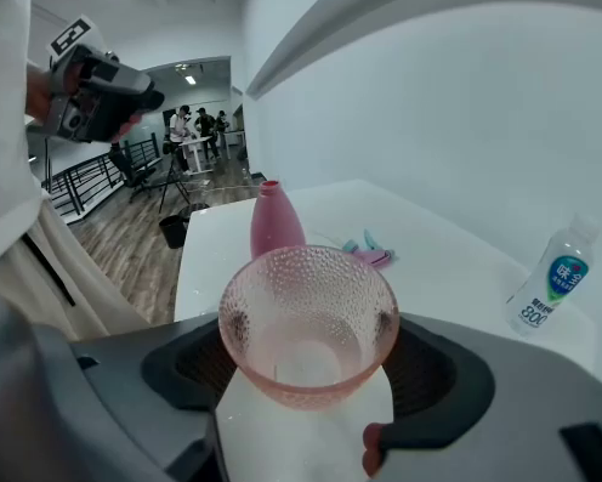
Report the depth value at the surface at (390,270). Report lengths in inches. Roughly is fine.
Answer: The depth is 11 in.
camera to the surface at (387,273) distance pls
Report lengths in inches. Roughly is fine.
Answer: 11 in, roughly.
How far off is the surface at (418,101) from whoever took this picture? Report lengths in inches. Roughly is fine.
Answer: That's 15 in.
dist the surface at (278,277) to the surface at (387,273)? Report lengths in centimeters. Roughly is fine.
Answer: Close to 24 cm.
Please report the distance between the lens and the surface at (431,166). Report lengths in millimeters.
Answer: It's about 418 mm away.
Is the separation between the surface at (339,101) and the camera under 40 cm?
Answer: No
